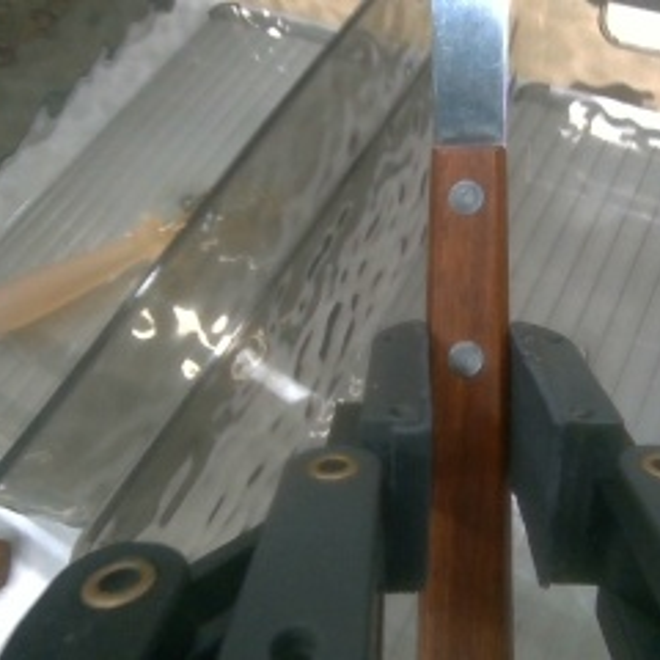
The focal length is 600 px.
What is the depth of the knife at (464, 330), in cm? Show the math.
Physical size ≈ 1.1 cm
Endpoints: (430, 330), (507, 330)
Size in pixels = 507 − 430 = 77 px
Depth = focal length × physical size ÷ size in pixels = 600 × 1.1 ÷ 77 = 8.6 cm
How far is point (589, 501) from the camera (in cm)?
7.3
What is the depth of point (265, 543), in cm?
5.6
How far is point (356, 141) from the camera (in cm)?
23.1
